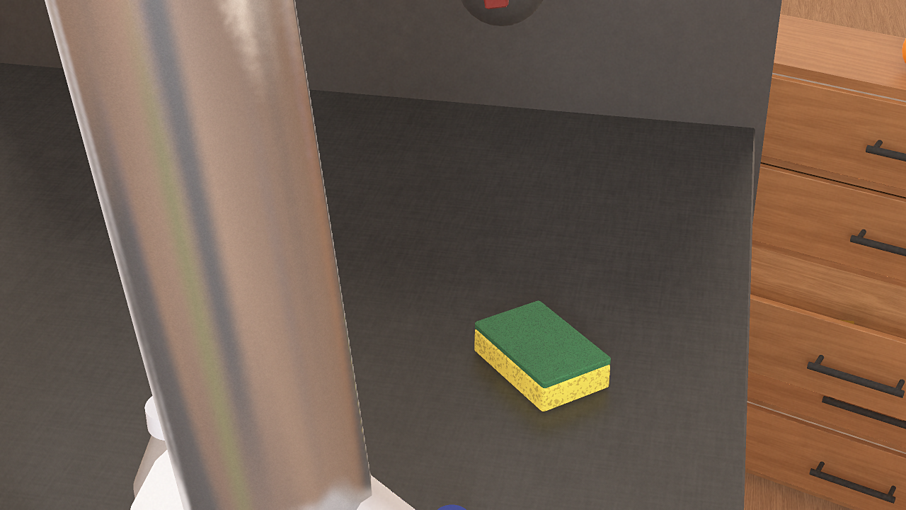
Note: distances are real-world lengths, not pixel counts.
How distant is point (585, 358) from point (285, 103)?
2.032 feet

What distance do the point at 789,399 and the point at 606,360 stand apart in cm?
126.5

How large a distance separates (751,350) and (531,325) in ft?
3.443

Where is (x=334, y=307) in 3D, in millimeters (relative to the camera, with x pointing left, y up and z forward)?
(44, -20, 499)

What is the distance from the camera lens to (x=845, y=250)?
6.665 feet

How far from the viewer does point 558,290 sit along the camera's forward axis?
1164mm

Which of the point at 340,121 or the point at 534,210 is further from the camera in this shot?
the point at 340,121

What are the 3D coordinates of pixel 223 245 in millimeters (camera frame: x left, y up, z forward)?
(77, 3, 449)

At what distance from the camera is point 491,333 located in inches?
41.50

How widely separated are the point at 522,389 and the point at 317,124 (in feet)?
1.740

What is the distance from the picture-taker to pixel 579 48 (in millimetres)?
1445

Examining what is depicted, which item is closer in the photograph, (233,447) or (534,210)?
(233,447)

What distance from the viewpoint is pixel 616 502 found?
3.038ft

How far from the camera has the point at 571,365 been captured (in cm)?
101.7

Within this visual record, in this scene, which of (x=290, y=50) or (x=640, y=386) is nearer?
(x=290, y=50)

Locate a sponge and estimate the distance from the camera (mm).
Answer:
[542,355], 1029 mm

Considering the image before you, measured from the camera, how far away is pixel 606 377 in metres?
1.032

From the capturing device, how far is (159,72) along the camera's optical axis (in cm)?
41.2
